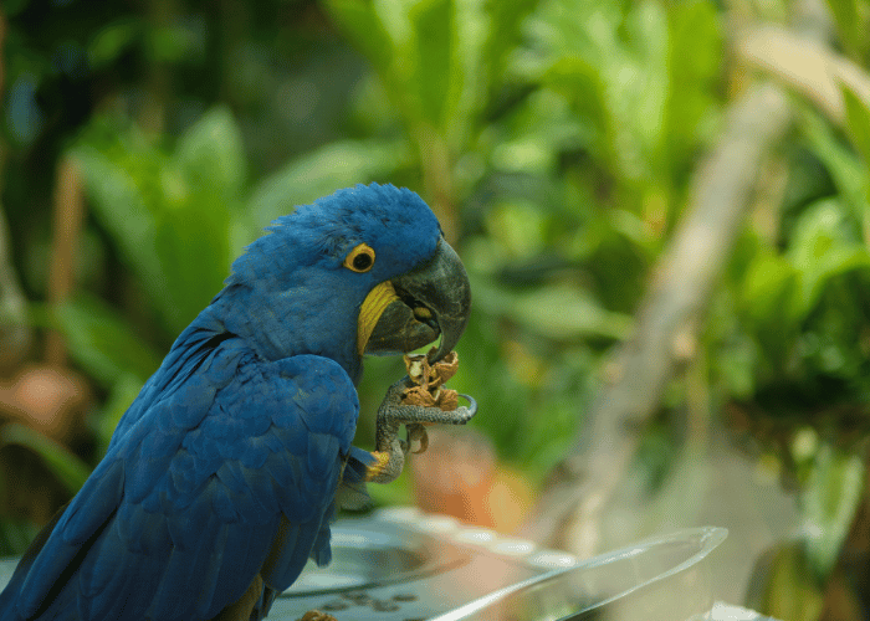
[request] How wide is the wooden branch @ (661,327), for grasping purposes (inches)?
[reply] About 2.7 in across.
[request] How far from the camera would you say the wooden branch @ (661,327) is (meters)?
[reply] It's 1.132 m away.
